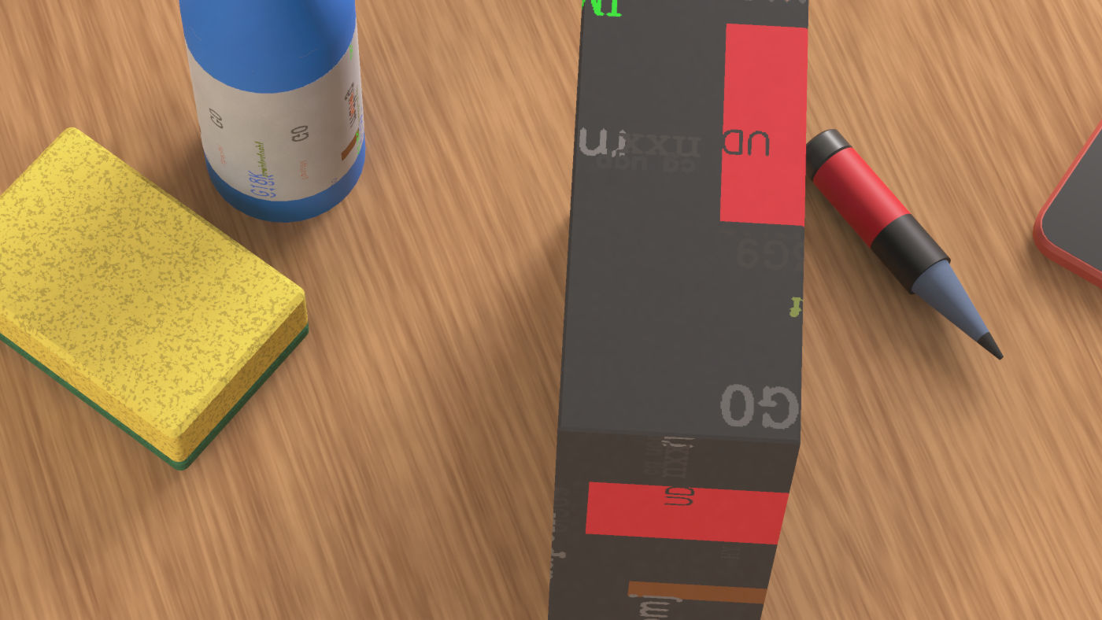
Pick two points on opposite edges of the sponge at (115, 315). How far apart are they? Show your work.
Real size: about 6.9 cm
Endpoints: (63, 386), (193, 211)
Apparent size = sqrt((193 - 63)^2 + (386 - 211)^2) = 218 px
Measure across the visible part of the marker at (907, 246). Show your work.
Real size: about 1.7 cm
Endpoints: (886, 266), (926, 231)
Apparent size = sqrt((926 - 886)^2 + (266 - 231)^2) = 53 px
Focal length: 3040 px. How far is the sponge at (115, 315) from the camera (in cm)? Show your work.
Distance from the camera = focal length * real size / apparent size = 3040 * 6.9 / 218 = 96.2 cm
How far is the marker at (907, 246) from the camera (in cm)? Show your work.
Distance from the camera = focal length * real size / apparent size = 3040 * 1.7 / 53 = 97.5 cm
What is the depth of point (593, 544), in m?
0.827
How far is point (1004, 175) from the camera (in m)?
1.016
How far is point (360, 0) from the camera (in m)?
1.042
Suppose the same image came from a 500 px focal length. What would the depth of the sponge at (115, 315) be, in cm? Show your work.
Distance from the camera = focal length * real size / apparent size = 500 * 6.9 / 218 = 15.8 cm
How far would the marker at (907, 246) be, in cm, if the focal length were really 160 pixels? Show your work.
Distance from the camera = focal length * real size / apparent size = 160 * 1.7 / 53 = 5.1 cm
